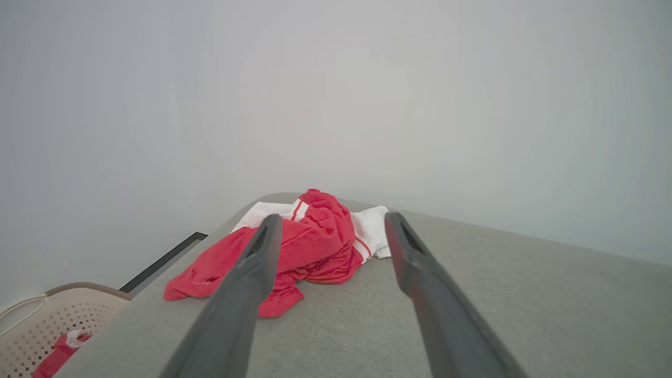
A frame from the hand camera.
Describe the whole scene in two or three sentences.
A rumpled red and white piece of clothing lies on a plain grey surface in front of a pale wall. At the lower left is a beige perforated basket with some red and white fabric inside. Two dark gripper fingers reach in from the bottom of the view.
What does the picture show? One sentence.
A gripper's two fingers point toward a crumpled red and white garment on a grey surface, with a pale perforated basket at the lower left.
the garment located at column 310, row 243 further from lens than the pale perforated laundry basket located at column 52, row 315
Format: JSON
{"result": false}
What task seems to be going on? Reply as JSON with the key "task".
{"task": "handling laundry, perhaps moving clothes between the basket and the grey surface or folding them"}
